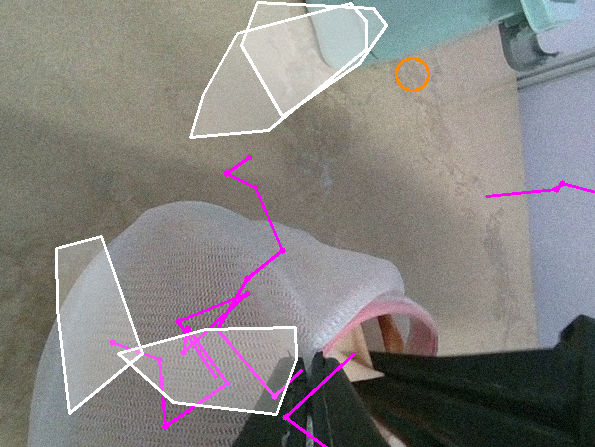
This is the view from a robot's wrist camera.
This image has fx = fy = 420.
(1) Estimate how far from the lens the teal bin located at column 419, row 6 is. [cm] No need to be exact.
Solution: 24 centimetres
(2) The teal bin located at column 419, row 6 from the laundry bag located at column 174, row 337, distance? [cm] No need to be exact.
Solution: 23 centimetres
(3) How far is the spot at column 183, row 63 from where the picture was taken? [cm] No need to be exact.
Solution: 22 centimetres
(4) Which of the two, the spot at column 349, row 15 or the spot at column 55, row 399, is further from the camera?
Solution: the spot at column 349, row 15
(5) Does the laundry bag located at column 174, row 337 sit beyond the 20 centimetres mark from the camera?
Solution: no
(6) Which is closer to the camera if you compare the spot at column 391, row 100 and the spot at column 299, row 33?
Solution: the spot at column 299, row 33
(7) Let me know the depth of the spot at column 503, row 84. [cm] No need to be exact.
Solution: 72 centimetres
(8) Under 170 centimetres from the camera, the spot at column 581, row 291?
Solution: yes
